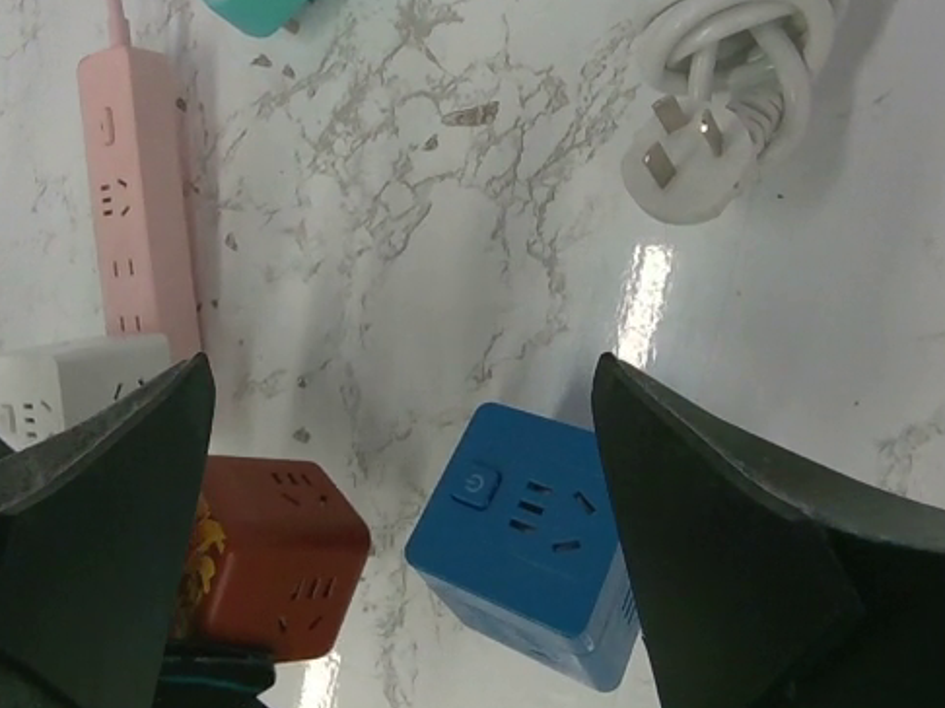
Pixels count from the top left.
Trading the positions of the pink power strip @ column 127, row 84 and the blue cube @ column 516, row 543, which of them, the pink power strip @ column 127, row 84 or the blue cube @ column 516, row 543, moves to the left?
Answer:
The blue cube.
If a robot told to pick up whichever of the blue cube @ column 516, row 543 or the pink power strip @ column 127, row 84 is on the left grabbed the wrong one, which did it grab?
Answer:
The blue cube.
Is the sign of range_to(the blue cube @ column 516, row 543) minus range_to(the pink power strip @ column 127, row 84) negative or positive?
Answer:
Negative.
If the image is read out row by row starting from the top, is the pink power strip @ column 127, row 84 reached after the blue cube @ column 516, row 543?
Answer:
No.
